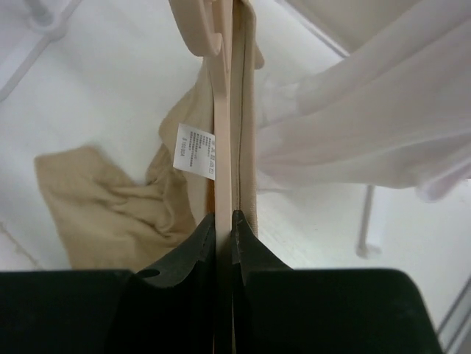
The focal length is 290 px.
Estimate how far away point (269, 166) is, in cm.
53.5
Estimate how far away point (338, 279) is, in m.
0.033
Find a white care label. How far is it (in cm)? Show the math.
Location: (195, 147)
Opposite edges: (193, 173), (199, 130)
Apparent span = √((199 − 193)² + (173 − 130)²) = 43 px
True span ≈ 2.3 cm
Distance from the camera = focal length × true span / apparent span = 290 × 2.3 / 43 = 15.5 cm
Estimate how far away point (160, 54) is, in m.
0.583
